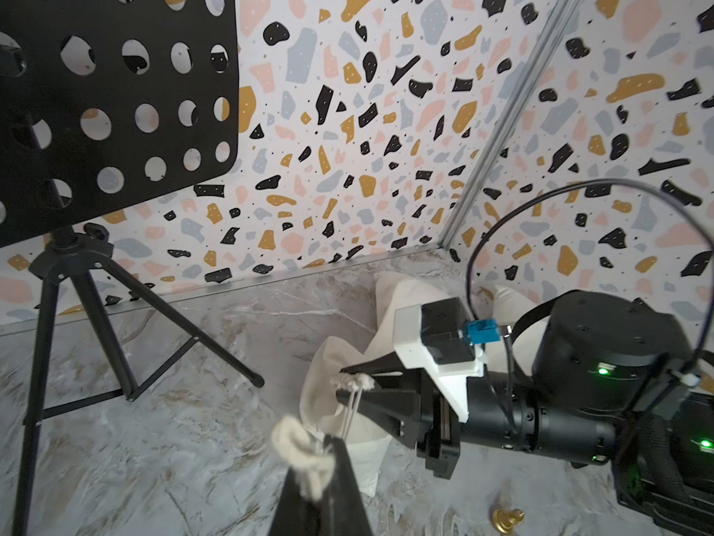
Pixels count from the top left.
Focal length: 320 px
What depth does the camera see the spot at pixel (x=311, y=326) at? Approximately 62.8 centimetres
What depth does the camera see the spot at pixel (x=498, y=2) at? Approximately 60.2 centimetres
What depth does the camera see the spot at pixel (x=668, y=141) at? Approximately 60.4 centimetres
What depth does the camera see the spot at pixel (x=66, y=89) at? Approximately 20.5 centimetres
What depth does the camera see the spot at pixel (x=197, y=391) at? Approximately 47.5 centimetres
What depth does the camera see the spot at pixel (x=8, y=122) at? Approximately 18.4 centimetres
